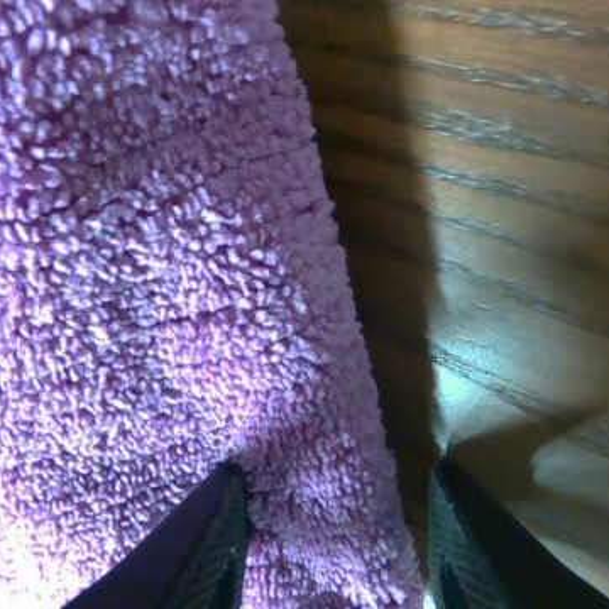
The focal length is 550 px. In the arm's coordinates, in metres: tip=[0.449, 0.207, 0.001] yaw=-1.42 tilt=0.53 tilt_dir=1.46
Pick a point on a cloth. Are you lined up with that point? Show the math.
Cloth: at (78, 337)
Going straight down, the gripper lands at: (330, 503)
Error right in the picture: about -0.042 m
Error up in the picture: about 0.027 m
Picture right, in the arm's axes = (cos(yaw), sin(yaw)) = (cos(-1.42), sin(-1.42)) = (0.150, -0.989)
Picture up, in the arm's axes = (-sin(yaw), cos(yaw)) = (0.989, 0.150)
Move = error right * picture right + error up * picture up = -0.042 * (0.150, -0.989) + 0.027 * (0.989, 0.150) = (0.020, 0.046) m
Goal = tip + move = (0.449, 0.207) + (0.020, 0.046) = (0.469, 0.253) m
Distance to move = sqrt(0.020^2 + 0.046^2) = 0.050 m
Lined up (within 0.02 m)? 0.050 >= 0.02, so no
